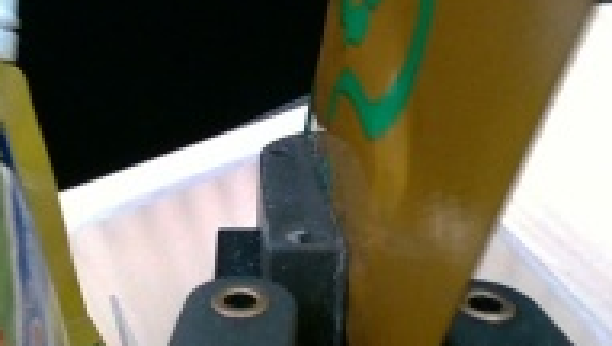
which one closer to camera, the surface at (148, 190) or the surface at (581, 91)? Tell me briefly. the surface at (148, 190)
Work out how far the surface at (129, 46) is from the camera's viewpoint. Round it. Tell me briefly. 33 in or so.
Is the surface at (575, 254) less than 9 in out from the lens? no
Does the surface at (52, 36) fall at a range of less than 20 in from the camera? no
Find the distance between the surface at (174, 222) and the camera. Round it. Tell me briefly. Somewhere near 10 in.
Find the distance between the surface at (603, 155) and the camera. Round it. Tell me briefly. It's roughly 14 in from the lens.
How far are the surface at (575, 254) and the surface at (52, 36) from each other? Round it. Tell me briefly. Approximately 26 in.
The surface at (129, 46) is how far from the surface at (581, 91)? Round it. Tell me briefly. Around 23 in, point to point.
